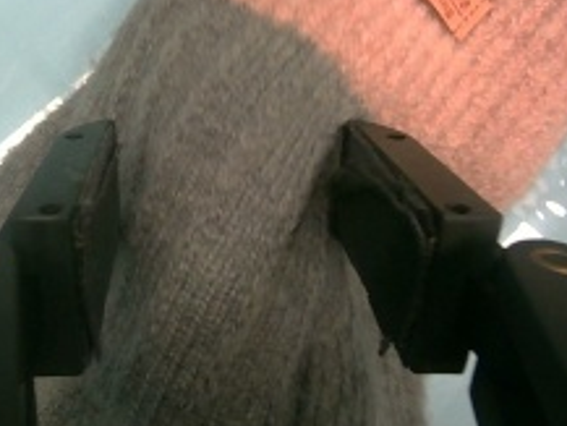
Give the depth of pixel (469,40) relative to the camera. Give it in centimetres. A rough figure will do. 12 centimetres.
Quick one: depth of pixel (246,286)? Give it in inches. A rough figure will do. About 4 inches.
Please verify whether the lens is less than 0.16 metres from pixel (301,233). yes
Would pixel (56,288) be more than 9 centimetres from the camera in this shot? no
